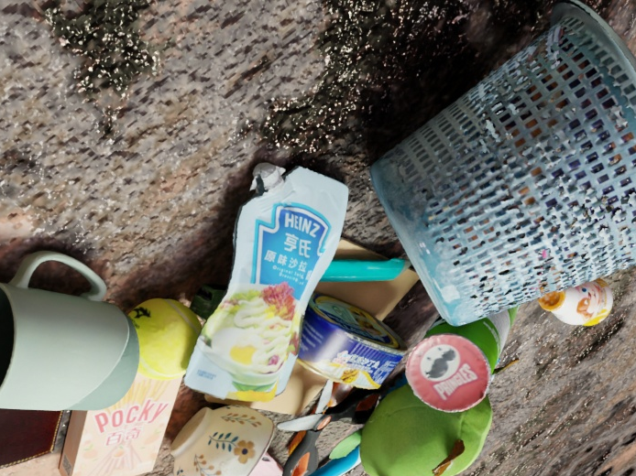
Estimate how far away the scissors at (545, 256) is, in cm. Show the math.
Opposite edges: (535, 219), (551, 291)
Physical span parallel to the image plane ≈ 7.9 cm
Span in the image = √((551 - 535)² + (291 - 219)²) = 74 px
Focal length ≈ 840 px
Distance from the camera = focal length · physical span / span in the image = 840 · 7.9 / 74 = 89.7 cm
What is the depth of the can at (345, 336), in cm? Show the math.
Opposite edges: (303, 319), (402, 359)
Physical span parallel to the image plane ≈ 10.0 cm
Span in the image = √((402 - 303)² + (359 - 319)²) = 107 px
Distance from the camera = focal length · physical span / span in the image = 840 · 10.0 / 107 = 78.5 cm
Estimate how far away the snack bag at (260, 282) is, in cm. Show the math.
Opposite edges: (308, 169), (231, 400)
Physical span parallel to the image plane ≈ 19.3 cm
Span in the image = √((308 - 231)² + (400 - 169)²) = 243 px
Distance from the camera = focal length · physical span / span in the image = 840 · 19.3 / 243 = 66.7 cm
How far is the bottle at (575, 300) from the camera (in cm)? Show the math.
Opposite edges: (542, 309), (612, 289)
Physical span parallel to the image plane ≈ 8.8 cm
Span in the image = √((612 - 542)² + (309 - 289)²) = 73 px
Distance from the camera = focal length · physical span / span in the image = 840 · 8.8 / 73 = 101.3 cm
